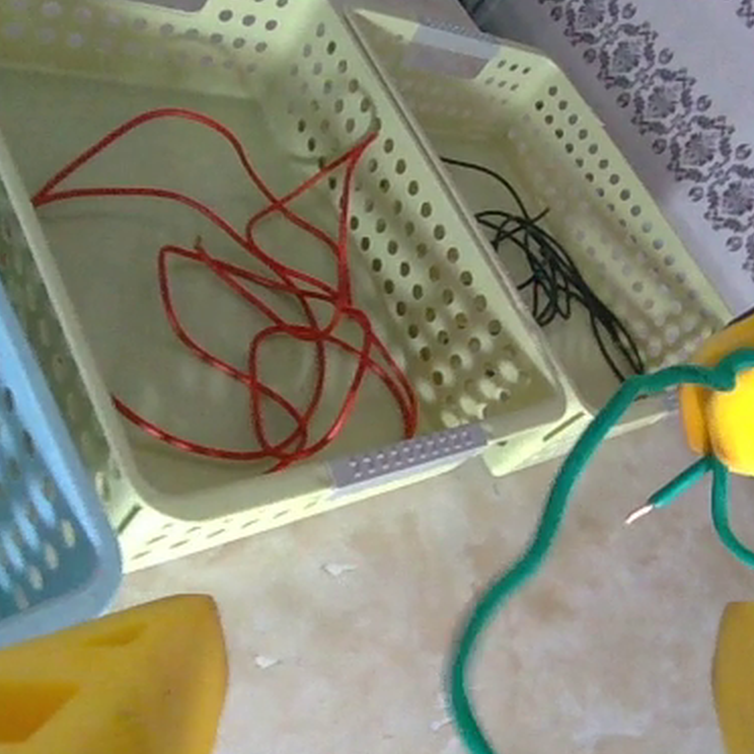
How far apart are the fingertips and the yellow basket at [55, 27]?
402 mm
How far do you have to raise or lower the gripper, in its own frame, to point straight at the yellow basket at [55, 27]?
up 44 mm
